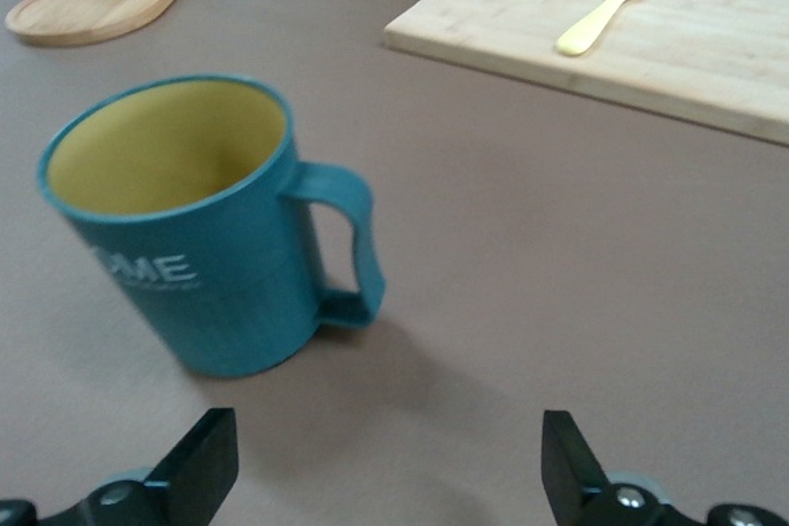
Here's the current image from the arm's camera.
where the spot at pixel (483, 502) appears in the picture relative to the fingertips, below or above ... Below
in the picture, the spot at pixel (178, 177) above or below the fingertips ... Above
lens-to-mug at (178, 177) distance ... 225 mm
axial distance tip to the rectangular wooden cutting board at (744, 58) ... 203 mm
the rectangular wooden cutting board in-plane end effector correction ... Right: 230 mm, then up: 172 mm
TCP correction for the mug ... Left: 96 mm, then up: 86 mm
